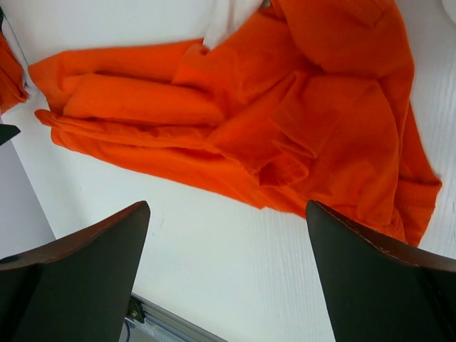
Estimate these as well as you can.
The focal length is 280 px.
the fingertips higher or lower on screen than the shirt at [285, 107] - lower
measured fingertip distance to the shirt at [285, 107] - 10cm
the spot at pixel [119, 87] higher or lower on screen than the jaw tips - higher
